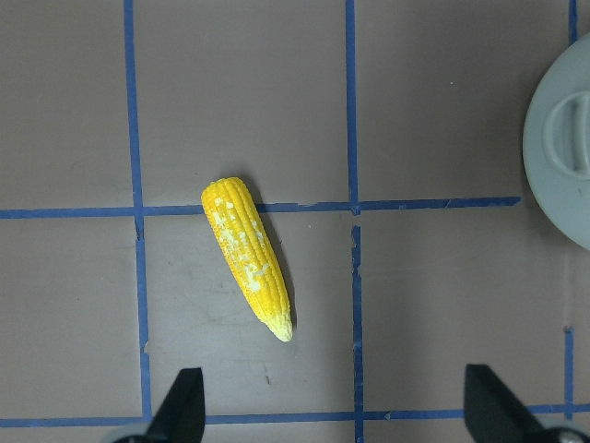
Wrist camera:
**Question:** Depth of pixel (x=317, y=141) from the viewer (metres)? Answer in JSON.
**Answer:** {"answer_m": 0.471}

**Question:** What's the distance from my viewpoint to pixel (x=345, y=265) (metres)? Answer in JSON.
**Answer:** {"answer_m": 0.479}

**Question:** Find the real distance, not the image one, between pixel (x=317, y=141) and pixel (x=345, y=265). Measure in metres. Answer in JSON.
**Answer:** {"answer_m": 0.141}

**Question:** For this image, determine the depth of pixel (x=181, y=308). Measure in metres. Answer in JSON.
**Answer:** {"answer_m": 0.480}

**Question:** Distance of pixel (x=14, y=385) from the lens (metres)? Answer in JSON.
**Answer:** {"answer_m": 0.482}

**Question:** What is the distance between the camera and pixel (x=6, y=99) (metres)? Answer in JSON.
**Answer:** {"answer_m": 0.466}

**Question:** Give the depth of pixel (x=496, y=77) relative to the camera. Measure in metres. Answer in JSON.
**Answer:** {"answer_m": 0.469}

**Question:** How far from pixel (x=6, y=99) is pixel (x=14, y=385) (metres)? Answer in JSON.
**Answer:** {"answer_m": 0.320}

